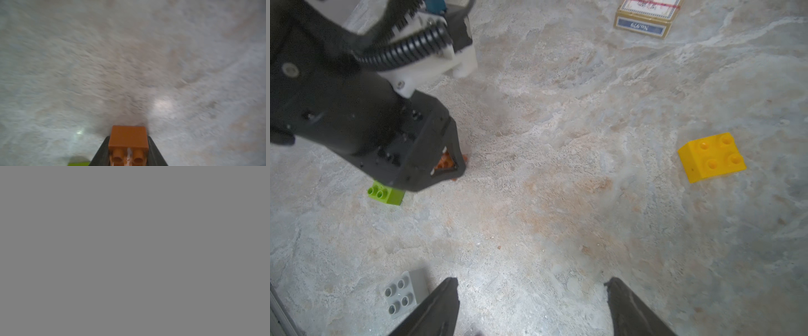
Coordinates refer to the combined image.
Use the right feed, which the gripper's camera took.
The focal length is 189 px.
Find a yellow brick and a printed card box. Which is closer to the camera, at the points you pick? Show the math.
Yellow brick: at (712, 157), depth ≈ 15.9 cm
Printed card box: at (646, 17), depth ≈ 20.5 cm
Comparison: 15.9 < 20.5
Closer to the camera: yellow brick
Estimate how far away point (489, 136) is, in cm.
23.9
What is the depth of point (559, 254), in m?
0.19
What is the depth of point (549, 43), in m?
0.25
